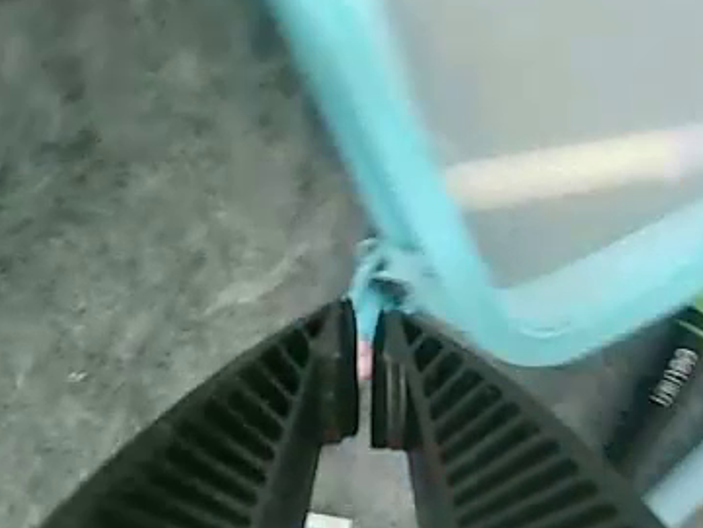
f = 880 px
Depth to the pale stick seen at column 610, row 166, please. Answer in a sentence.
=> The pale stick seen at column 610, row 166 appears at a camera distance of 21.1 centimeters.
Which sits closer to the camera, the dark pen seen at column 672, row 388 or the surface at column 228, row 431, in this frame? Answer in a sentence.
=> Depth-wise, of the dark pen seen at column 672, row 388 and the surface at column 228, row 431, the nearer is the surface at column 228, row 431.
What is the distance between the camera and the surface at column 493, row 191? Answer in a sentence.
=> In this image, the depth of the surface at column 493, row 191 is roughly 20.7 centimeters.
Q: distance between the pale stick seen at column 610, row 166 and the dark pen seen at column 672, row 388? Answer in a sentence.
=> As the crow flies, the pale stick seen at column 610, row 166 to the dark pen seen at column 672, row 388 is 6.0 centimeters.
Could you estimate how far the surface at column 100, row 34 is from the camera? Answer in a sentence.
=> The distance from the camera to the surface at column 100, row 34 is 19.6 centimeters.
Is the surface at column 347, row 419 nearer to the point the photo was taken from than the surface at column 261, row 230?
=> yes
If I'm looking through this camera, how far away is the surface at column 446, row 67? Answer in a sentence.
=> From where the picture was taken, the surface at column 446, row 67 is about 20.3 centimeters away.
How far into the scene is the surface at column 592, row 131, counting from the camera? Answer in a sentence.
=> Looking through the camera, the surface at column 592, row 131 is about 20.9 centimeters away.
